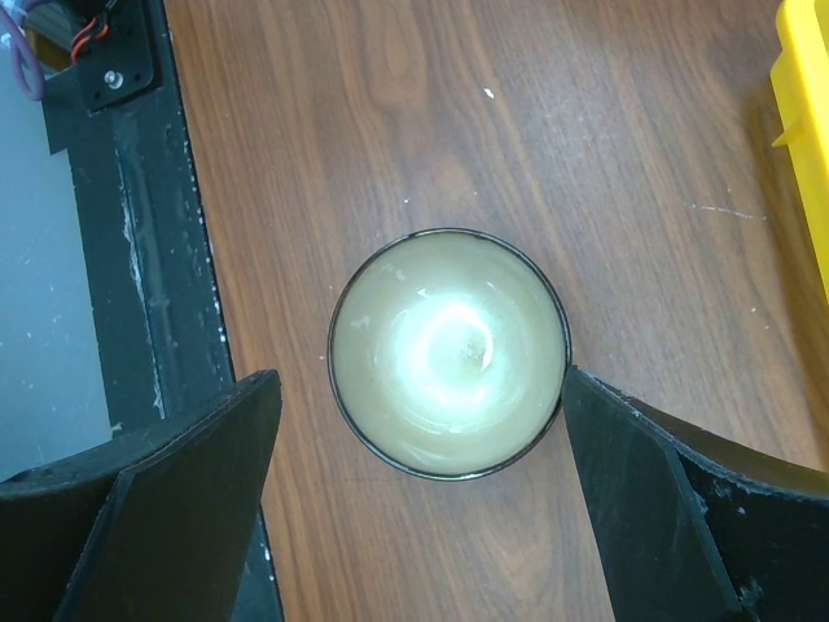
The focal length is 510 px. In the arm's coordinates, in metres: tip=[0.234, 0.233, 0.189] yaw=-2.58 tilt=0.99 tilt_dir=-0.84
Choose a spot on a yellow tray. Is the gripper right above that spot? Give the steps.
Yellow tray: pixel (801, 68)
Where the gripper would land: (493, 372)
Error right in the picture ~ 0.151 m
Error up in the picture ~ 0.141 m
Picture right, in the arm's axes = (cos(yaw), sin(yaw)) = (cos(-2.58), sin(-2.58)) = (-0.846, -0.533)
Picture up, in the arm's axes = (-sin(yaw), cos(yaw)) = (0.533, -0.846)
Move = error right * picture right + error up * picture up = 0.151 * (-0.846, -0.533) + 0.141 * (0.533, -0.846) = (-0.053, -0.200) m
Target = tip + move = (0.234, 0.233) + (-0.053, -0.200) = (0.181, 0.033) m
Distance to move = sqrt((-0.053)**2 + (-0.200)**2) = 0.207 m
Lined up (within 0.02 m)? 0.207 >= 0.02, so no
